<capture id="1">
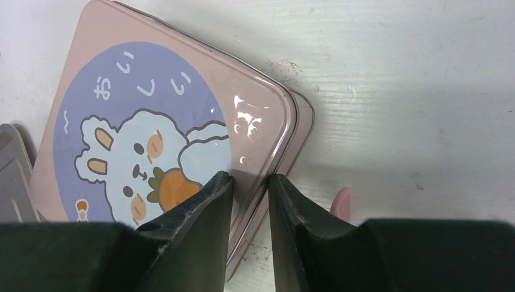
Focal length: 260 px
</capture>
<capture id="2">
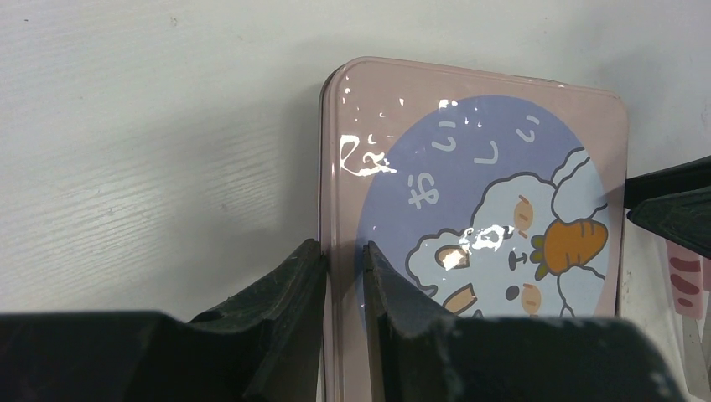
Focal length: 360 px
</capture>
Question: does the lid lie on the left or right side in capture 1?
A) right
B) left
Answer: B

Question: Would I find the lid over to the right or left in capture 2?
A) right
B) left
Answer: A

